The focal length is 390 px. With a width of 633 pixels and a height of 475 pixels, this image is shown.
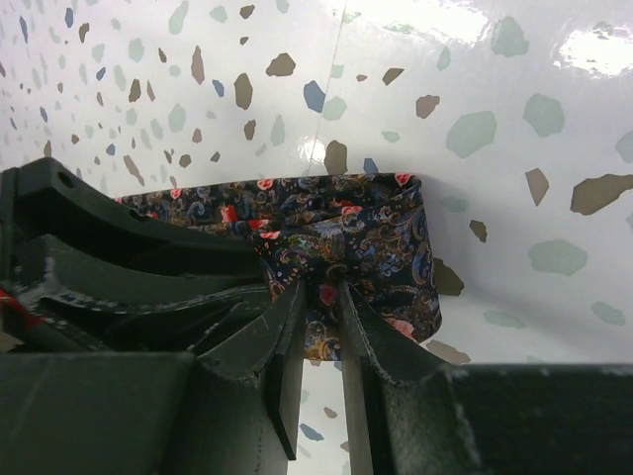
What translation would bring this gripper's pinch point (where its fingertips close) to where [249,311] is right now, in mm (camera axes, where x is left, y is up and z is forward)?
(33, -13, 29)

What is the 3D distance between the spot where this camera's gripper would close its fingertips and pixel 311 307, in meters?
0.009

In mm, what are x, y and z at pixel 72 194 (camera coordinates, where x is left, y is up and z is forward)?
(95, 19, 146)

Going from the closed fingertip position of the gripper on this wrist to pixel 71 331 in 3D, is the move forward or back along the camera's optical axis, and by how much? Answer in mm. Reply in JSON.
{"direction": "back", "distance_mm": 26}

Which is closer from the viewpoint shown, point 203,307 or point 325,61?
point 203,307

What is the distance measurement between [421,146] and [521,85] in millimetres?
43

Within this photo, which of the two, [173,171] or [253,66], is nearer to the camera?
[253,66]

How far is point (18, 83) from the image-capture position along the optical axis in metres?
0.387

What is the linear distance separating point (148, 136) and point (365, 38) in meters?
0.184

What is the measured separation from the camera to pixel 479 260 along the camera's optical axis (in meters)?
0.166

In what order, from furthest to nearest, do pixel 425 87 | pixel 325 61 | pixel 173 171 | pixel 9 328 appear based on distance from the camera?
pixel 173 171 > pixel 325 61 > pixel 425 87 > pixel 9 328

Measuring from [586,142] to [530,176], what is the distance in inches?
0.81

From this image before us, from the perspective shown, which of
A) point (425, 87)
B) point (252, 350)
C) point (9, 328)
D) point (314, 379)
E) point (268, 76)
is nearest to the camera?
point (252, 350)

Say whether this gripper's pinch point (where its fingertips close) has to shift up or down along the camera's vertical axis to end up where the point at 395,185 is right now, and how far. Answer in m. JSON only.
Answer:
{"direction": "up", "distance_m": 0.043}

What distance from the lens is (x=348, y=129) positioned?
186mm

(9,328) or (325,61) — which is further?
(325,61)

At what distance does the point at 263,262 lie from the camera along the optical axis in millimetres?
156

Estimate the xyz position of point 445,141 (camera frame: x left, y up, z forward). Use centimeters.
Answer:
(-5.0, 4.3, 16.1)

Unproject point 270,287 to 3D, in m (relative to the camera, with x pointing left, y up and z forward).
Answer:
(0.022, -0.018, 0.159)

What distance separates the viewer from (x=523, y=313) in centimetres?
16.1

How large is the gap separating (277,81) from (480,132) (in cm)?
10.7

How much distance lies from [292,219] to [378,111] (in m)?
0.064

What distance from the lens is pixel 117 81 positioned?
286 millimetres

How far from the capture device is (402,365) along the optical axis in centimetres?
7.1

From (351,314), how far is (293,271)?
1.78 inches

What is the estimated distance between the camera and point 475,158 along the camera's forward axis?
0.156 m

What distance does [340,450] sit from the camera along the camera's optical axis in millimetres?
253
